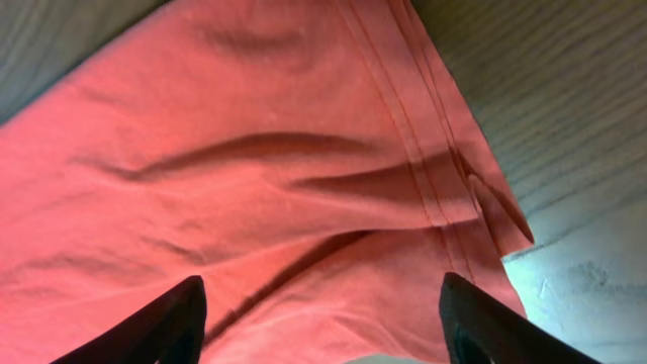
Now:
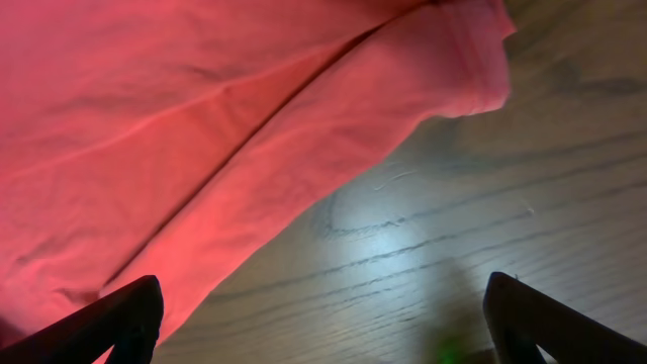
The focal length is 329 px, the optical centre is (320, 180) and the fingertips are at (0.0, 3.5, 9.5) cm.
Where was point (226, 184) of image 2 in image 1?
[225, 352]
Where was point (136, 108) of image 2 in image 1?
[120, 275]
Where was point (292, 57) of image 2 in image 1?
[280, 243]
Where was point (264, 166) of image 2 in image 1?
[261, 340]
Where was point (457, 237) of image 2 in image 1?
out of view
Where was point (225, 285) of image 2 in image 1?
out of view
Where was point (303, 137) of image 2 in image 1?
[301, 319]
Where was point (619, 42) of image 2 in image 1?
out of view
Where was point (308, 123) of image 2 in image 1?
[305, 312]
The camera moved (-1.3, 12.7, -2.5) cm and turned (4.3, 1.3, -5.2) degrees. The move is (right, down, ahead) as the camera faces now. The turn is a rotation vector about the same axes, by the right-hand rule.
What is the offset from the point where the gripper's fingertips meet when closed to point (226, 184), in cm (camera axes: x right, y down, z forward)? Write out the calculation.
In image 1: (225, 352)
Lens distortion: small
Corrected for the turn = (225, 352) rotated by (-4.3, -1.3, 5.2) degrees = (195, 376)
Disparity in y = 376 - 184 = 192 px
Pixels from centre = 376 - 180 = 196 px
Depth = (focal length * move down - pixels from centre * move ahead) / disparity = (329 * 12.7 - 196 * (-2.5)) / 192 = (4178.3 - (-490)) / 192 = 4668.3 / 192 = 24.3 cm
Right of the camera = (x - centre x) * depth / focal length = (226 - 320) * 24.3 / 329 = -6.9 cm
Down from the camera = (y - centre y) * depth / focal length = (184 - 180) * 24.3 / 329 = 0.3 cm
Offset = (right, down, depth) - fingertips = (-6.9, 0.3, 24.3) - (0.0, 3.5, 9.5) = (-6.9, -3.2, 14.8) cm
Would closing now pinch that exact spot? no
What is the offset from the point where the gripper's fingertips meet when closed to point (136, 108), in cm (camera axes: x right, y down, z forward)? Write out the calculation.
In image 1: (120, 275)
Lens distortion: small
Corrected for the turn = (120, 275) rotated by (-4.3, -1.3, 5.2) degrees = (96, 284)
Disparity in y = 284 - 108 = 176 px
Pixels from centre = 284 - 180 = 104 px
Depth = (focal length * move down - pixels from centre * move ahead) / disparity = (329 * 12.7 - 104 * (-2.5)) / 176 = (4178.3 - (-260)) / 176 = 4438.3 / 176 = 25.2 cm
Right of the camera = (x - centre x) * depth / focal length = (136 - 320) * 25.2 / 329 = -14.1 cm
Down from the camera = (y - centre y) * depth / focal length = (108 - 180) * 25.2 / 329 = -5.5 cm
Offset = (right, down, depth) - fingertips = (-14.1, -5.5, 25.2) - (0.0, 3.5, 9.5) = (-14.1, -9.0, 15.7) cm
Would closing now pinch that exact spot? no
